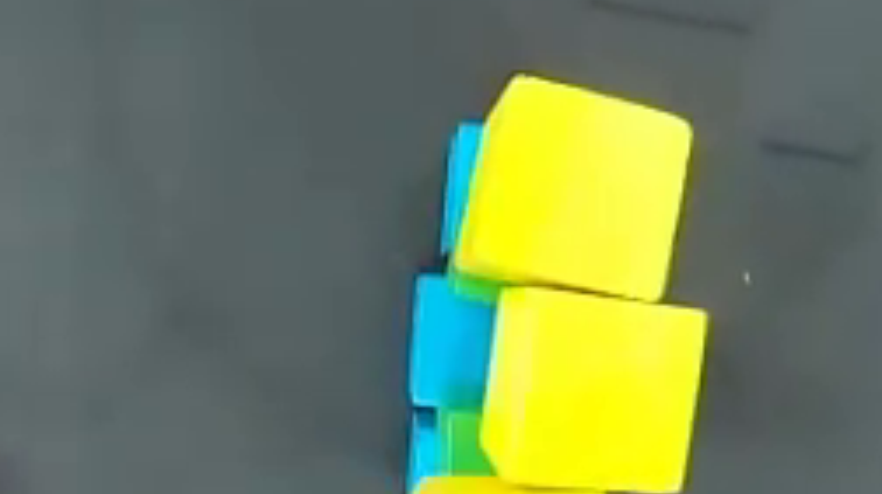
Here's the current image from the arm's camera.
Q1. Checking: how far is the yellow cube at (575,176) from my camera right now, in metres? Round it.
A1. The camera is 0.11m from the yellow cube at (575,176).

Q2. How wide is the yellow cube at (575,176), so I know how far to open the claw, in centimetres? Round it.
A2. Approximately 3cm.

